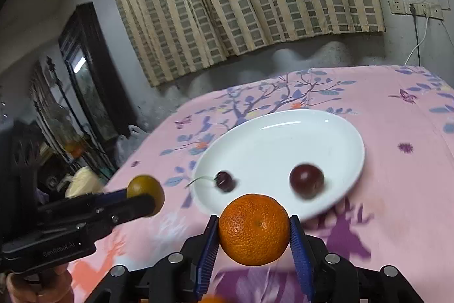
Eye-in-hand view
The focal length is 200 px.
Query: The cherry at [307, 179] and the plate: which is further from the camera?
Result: The plate sits farther back.
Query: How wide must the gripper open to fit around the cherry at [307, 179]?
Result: Close to 37 mm.
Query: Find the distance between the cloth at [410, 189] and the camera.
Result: Estimated at 190 mm.
